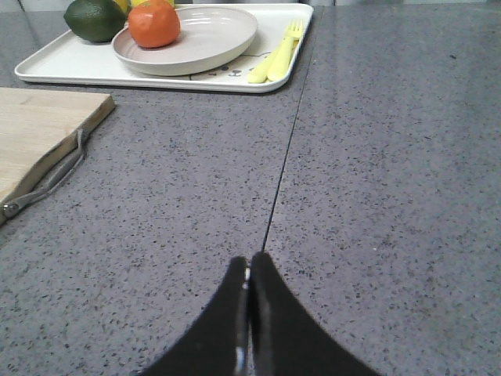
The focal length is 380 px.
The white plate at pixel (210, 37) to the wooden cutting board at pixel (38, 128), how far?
About 0.285 meters.

